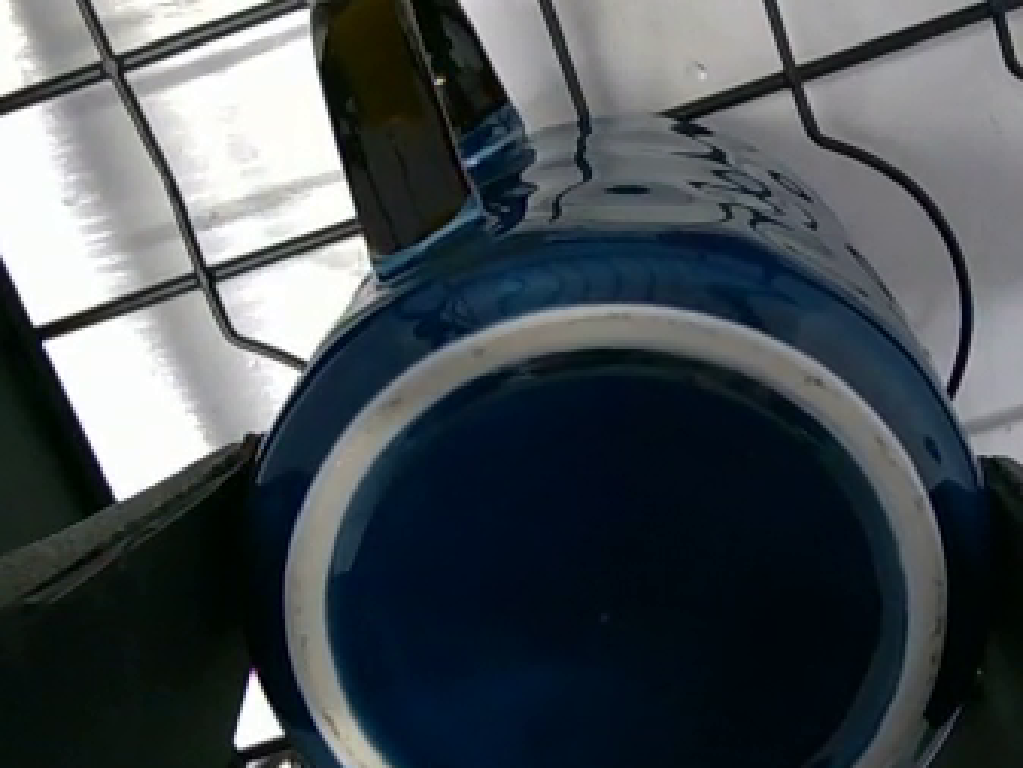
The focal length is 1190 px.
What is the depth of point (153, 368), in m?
0.228
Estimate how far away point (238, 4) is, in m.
0.210
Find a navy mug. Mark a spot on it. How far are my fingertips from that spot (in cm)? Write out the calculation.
Where the fingertips would meet: pixel (622, 477), depth ≈ 14.9 cm
Navy mug: pixel (623, 572), depth ≈ 12.2 cm
Ahead = object depth − fingertip depth = 12.2 − 14.9 = -2.7 cm
Right of the fingertips ≈ 0.1 cm
Down from the fingertips ≈ 0.7 cm
Straight-line distance = √(ahead² + right² + down²) = √((-2.7)² + 0.1² + 0.7²) = 2.8 cm
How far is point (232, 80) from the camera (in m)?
0.214
